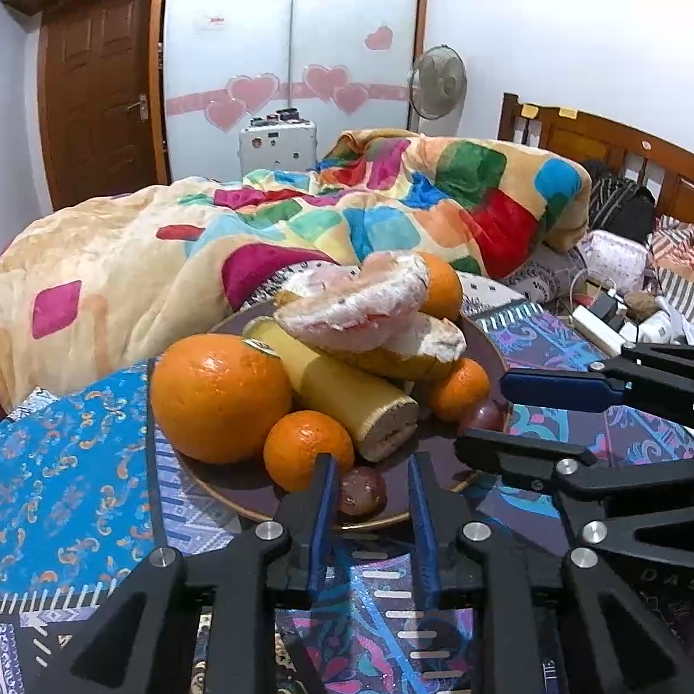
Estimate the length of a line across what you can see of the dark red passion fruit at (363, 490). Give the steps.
True span ≈ 2.0 cm
Edge pixels: (363, 466), (363, 518)
Span in the image = 518 - 466 = 52 px
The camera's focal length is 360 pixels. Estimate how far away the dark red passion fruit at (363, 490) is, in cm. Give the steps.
Distance from the camera = focal length * true span / span in the image = 360 * 2.0 / 52 = 13.8 cm
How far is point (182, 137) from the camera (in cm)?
134.3
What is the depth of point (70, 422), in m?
0.177
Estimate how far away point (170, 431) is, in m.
0.129
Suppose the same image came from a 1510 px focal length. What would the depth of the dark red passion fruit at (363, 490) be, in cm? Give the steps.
Distance from the camera = focal length * true span / span in the image = 1510 * 2.0 / 52 = 58.1 cm
